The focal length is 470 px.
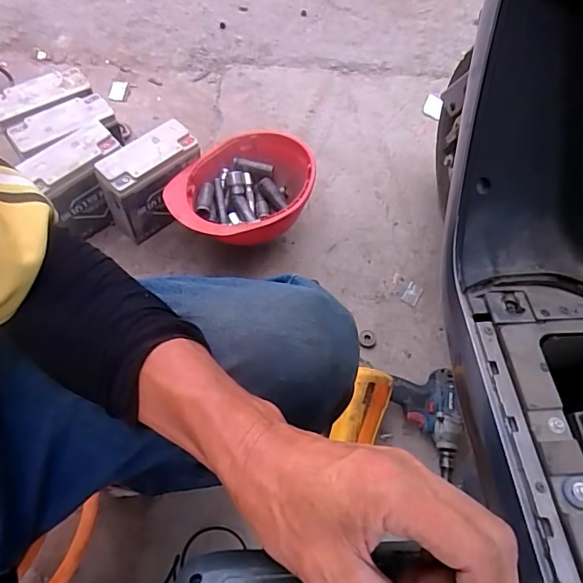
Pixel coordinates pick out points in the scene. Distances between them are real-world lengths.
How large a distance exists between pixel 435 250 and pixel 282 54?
24.75 inches

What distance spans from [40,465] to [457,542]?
1.088 feet

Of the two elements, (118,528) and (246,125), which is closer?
(118,528)

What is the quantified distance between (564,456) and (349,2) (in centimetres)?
125.7

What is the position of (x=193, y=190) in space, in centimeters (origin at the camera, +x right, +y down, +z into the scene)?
(-17.5, -18.1, 84.0)

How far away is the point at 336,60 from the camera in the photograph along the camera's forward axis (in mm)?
1161

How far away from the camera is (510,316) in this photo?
19.91 inches

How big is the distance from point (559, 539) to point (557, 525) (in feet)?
0.036

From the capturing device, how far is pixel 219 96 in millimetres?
1085

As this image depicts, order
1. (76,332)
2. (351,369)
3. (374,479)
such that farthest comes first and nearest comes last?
(351,369), (76,332), (374,479)

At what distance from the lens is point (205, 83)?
1.106 meters

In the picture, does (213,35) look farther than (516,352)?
Yes

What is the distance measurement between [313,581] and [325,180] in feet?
2.820

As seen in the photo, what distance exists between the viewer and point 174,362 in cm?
29.5

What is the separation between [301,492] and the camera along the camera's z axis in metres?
0.230

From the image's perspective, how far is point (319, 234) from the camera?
93.3 cm

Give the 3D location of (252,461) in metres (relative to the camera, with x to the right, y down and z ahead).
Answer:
(-0.021, 0.092, 0.253)

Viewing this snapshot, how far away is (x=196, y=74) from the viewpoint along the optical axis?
3.679 ft

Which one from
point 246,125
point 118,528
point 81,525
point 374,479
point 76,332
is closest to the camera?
point 374,479

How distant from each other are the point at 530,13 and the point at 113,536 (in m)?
0.811

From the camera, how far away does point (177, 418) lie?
28.5 cm

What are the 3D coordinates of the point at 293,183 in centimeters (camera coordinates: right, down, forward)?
(0.3, -20.3, 88.1)

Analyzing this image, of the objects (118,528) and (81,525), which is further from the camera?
(118,528)
